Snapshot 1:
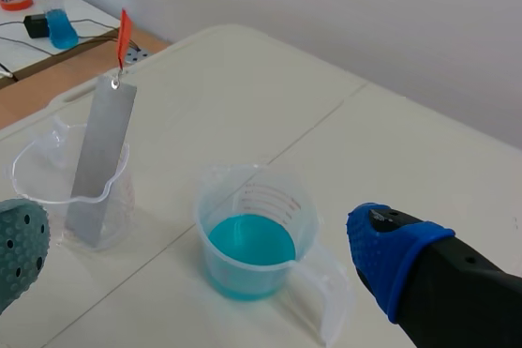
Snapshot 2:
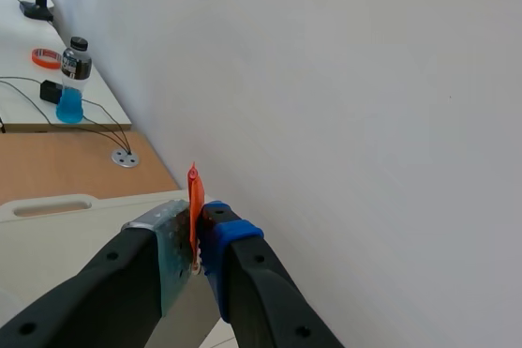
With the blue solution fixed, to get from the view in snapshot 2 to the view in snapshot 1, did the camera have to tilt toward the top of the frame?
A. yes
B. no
B
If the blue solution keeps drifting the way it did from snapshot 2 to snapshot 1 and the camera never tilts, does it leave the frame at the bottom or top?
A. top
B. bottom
A
